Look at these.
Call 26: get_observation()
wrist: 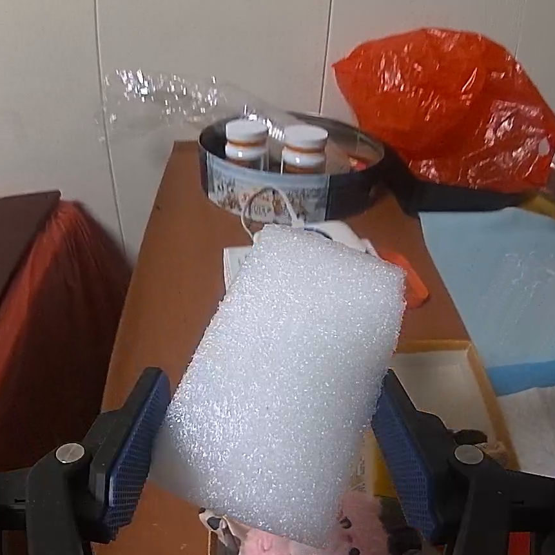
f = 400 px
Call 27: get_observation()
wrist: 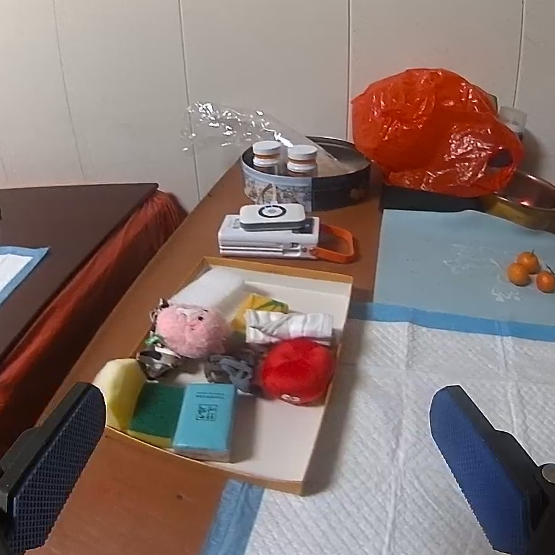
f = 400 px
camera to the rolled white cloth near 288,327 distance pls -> 40.6 cm
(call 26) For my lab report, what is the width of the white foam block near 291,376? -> 5.1 cm
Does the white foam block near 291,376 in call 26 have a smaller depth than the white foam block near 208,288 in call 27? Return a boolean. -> true
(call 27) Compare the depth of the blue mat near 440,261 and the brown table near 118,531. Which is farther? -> the blue mat
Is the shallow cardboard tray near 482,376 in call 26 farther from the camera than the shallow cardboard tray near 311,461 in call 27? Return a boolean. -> false
